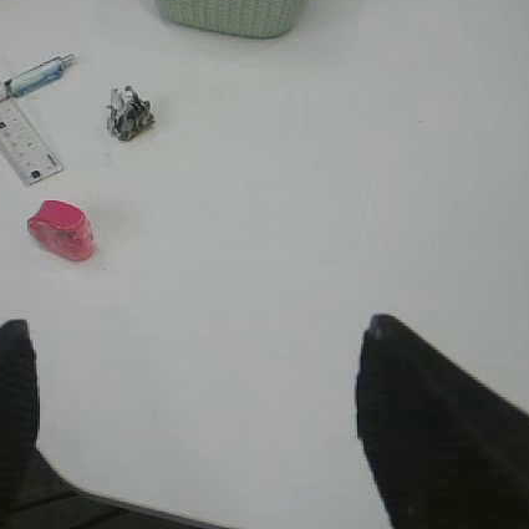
Input: Give the straight-line distance between the pink sharpener near [59, 224] and the tool tip. In cm, please. Answer in JSON.
Output: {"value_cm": 25.5}
Input: whats the distance to the ruler near [29, 154] from the gripper fingers
In cm, please. Answer in JSON.
Output: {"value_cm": 34.3}
